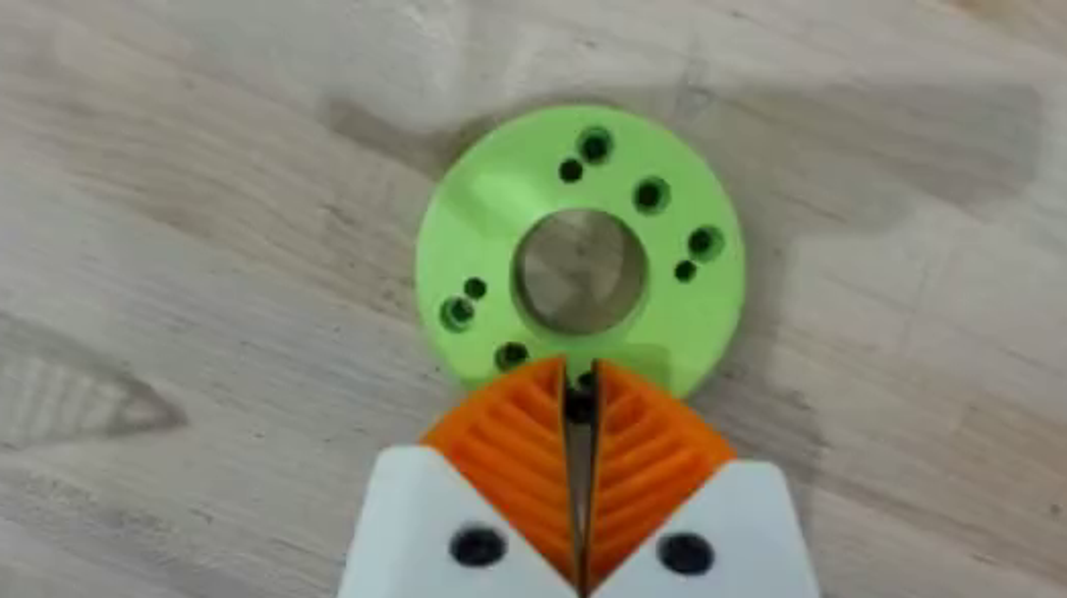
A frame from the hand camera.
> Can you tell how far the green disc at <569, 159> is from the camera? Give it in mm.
193 mm
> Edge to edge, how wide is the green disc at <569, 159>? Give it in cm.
8.8 cm
